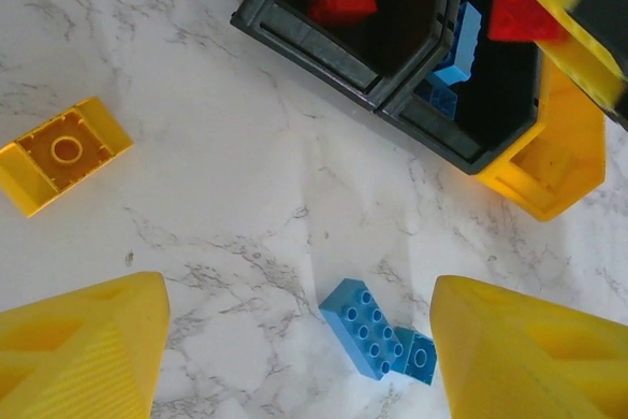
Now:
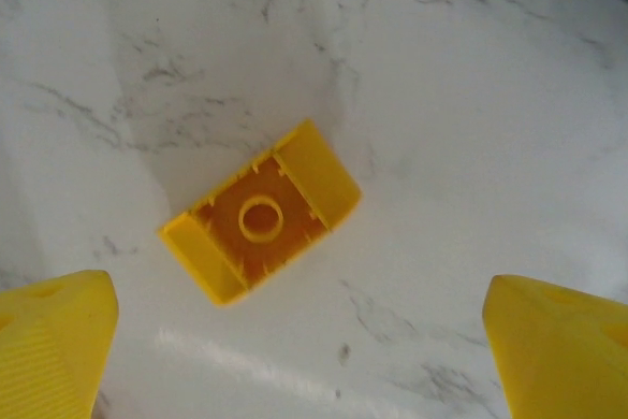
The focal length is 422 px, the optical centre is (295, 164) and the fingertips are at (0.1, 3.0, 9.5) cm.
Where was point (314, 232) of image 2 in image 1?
[104, 158]
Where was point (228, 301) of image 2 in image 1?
[41, 205]
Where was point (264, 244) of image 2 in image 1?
[69, 165]
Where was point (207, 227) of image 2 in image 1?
[28, 152]
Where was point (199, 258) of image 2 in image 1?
[20, 174]
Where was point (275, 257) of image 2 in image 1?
[77, 173]
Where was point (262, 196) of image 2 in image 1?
[67, 135]
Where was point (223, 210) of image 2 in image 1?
[40, 142]
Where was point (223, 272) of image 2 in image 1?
[39, 183]
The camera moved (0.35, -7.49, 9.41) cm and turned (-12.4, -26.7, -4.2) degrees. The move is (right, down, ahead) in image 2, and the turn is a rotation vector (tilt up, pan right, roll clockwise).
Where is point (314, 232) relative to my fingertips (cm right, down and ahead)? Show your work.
In image 1: (104, 158)
Lens distortion: small
Corrected for the turn = (104, 158) rotated by (12.4, 26.7, 4.2) degrees = (315, 62)
Disparity in y = 62 - 232 = -170 px
Pixels from centre = 62 - 164 = -102 px
Depth = (focal length * move down - pixels from centre * move ahead) / disparity = (422 * (-7.49) - (-102) * 9.41) / (-170) = (-3160.78 - (-959.82)) / (-170) = -2200.96 / (-170) = 12.9 cm
Right of the camera = (x - centre x) * depth / focal length = (314 - 295) * 12.9 / 422 = 0.6 cm
Down from the camera = (y - centre y) * depth / focal length = (232 - 164) * 12.9 / 422 = 2.1 cm
Offset = (right, down, depth) - fingertips = (0.6, 2.1, 12.9) - (0.1, 3.0, 9.5) = (0.5, -0.9, 3.4) cm
Would the fingertips close on that exact spot? no
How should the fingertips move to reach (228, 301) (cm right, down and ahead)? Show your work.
In image 1: (41, 205)
Lens distortion: small
Corrected for the turn = (41, 205) rotated by (12.4, 26.7, 4.2) degrees = (264, 103)
Disparity in y = 103 - 301 = -198 px
Pixels from centre = 103 - 164 = -61 px
Depth = (focal length * move down - pixels from centre * move ahead) / disparity = (422 * (-7.49) - (-61) * 9.41) / (-198) = (-3160.78 - (-574.01)) / (-198) = -2586.77 / (-198) = 13.1 cm
Right of the camera = (x - centre x) * depth / focal length = (228 - 295) * 13.1 / 422 = -2.1 cm
Down from the camera = (y - centre y) * depth / focal length = (301 - 164) * 13.1 / 422 = 4.3 cm
Offset = (right, down, depth) - fingertips = (-2.1, 4.3, 13.1) - (0.1, 3.0, 9.5) = (-2.2, 1.3, 3.6) cm
Would the fingertips close on that exact spot? no
